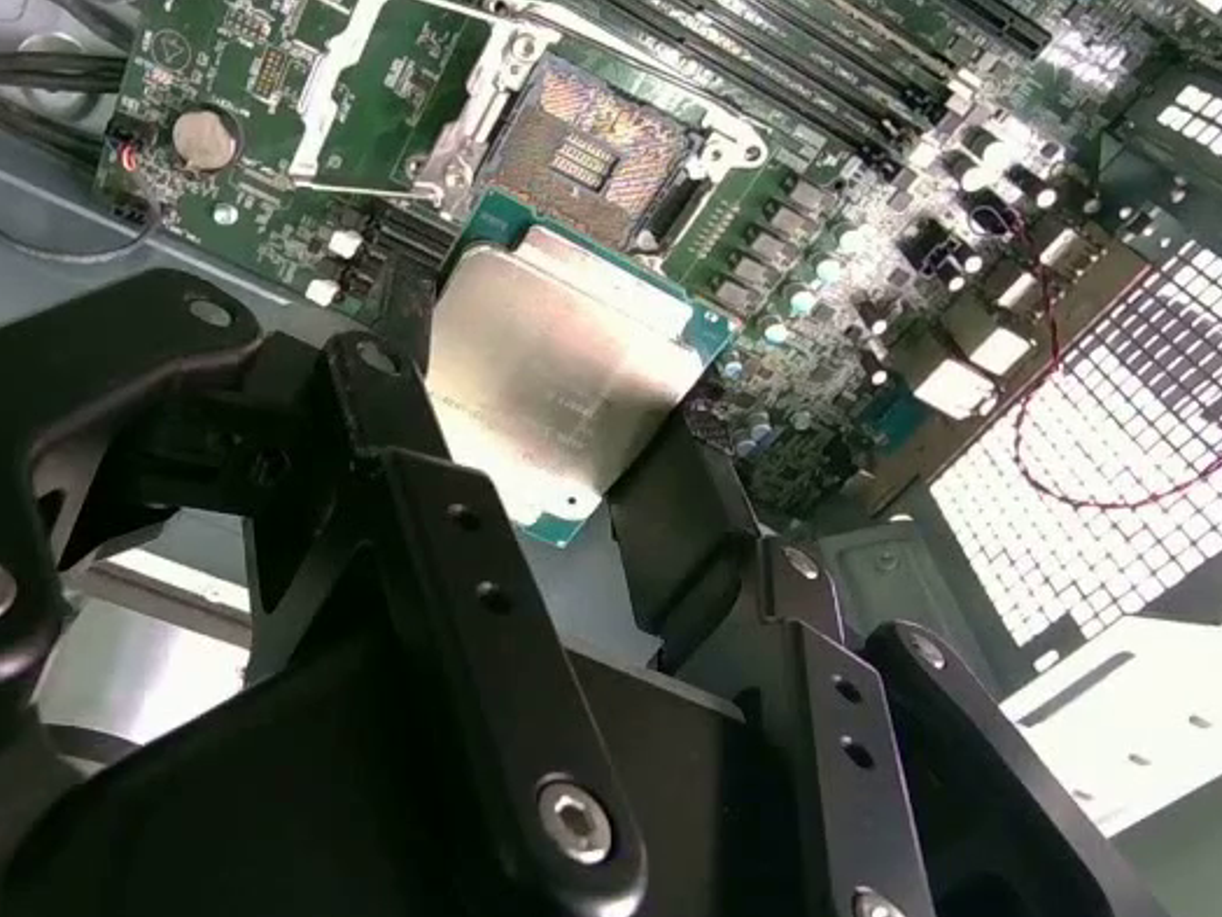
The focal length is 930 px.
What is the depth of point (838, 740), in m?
0.086
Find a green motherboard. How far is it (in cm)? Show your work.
Location: (798, 96)
Endpoints: (108, 194), (1092, 194)
Span in pixels = 1092 - 108 = 984 px
Real span ≈ 32.8 cm
Distance = focal length × real span / span in pixels = 930 × 32.8 / 984 = 31.0 cm
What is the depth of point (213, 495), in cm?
10.6
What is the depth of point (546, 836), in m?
0.061
